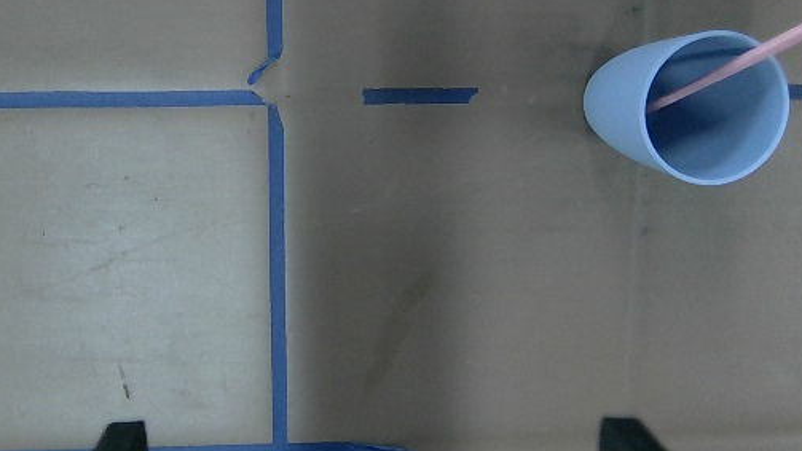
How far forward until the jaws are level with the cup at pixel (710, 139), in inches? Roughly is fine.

11 inches

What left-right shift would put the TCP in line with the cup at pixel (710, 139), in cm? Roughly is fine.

right 22 centimetres

